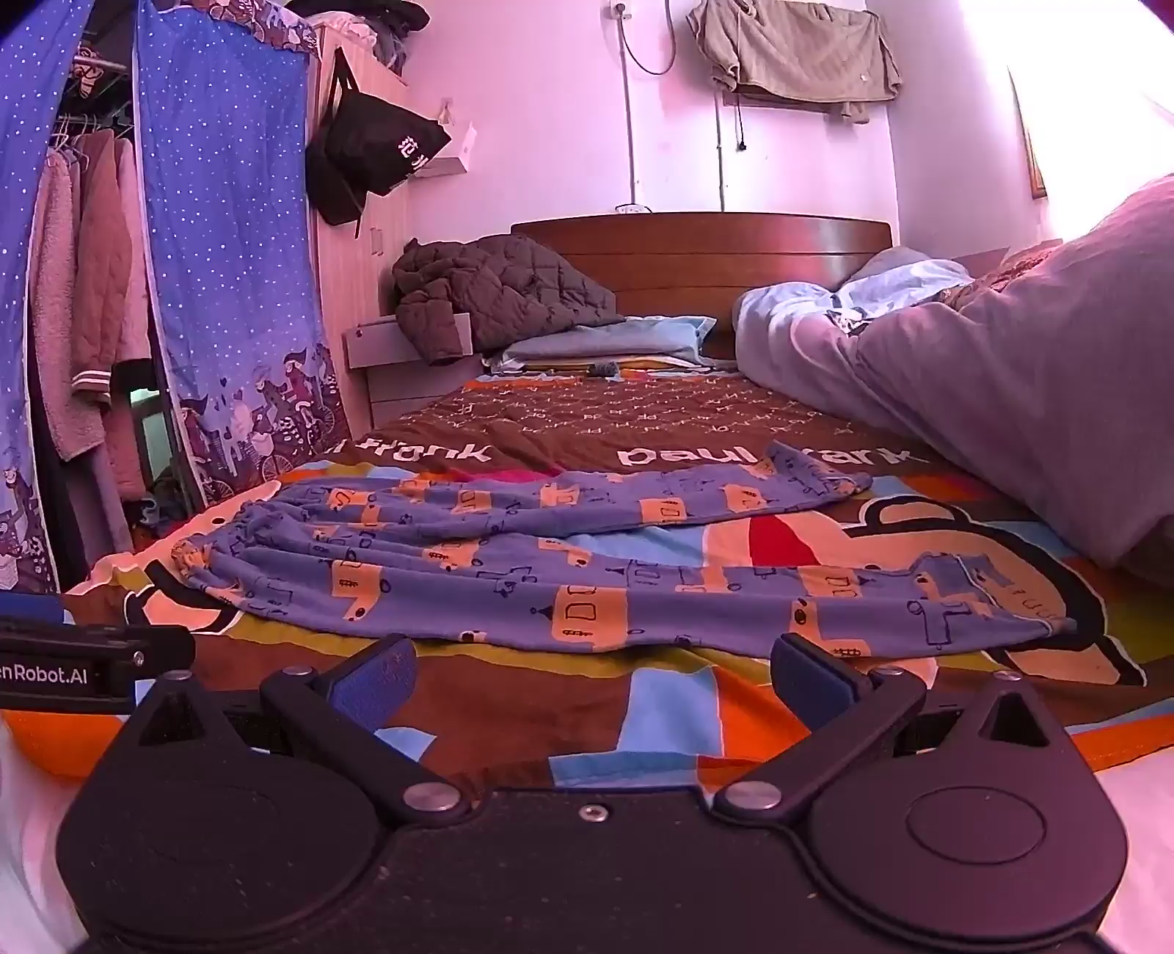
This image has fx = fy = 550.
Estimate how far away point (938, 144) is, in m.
1.329
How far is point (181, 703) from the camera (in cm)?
6.7
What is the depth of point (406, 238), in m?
1.929
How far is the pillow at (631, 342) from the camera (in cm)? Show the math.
Physical size ≈ 59.8 cm
Edge pixels: (509, 346), (703, 340)
Size in pixels = √((703 − 509)² + (346 − 340)²) = 194 px
Depth = focal length × physical size ÷ size in pixels = 550 × 59.8 ÷ 194 = 169.5 cm
